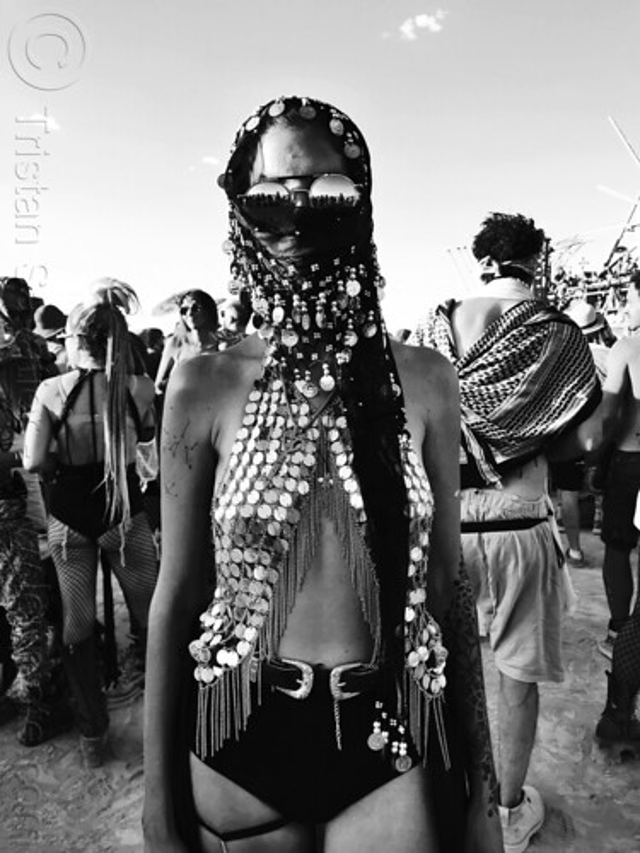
Based on the photo, the length of the dark sunglasses seen at (297,202) is estimated at 16.4 cm.
In camera coordinates, the beaded headdress has a depth of 121.3 cm.
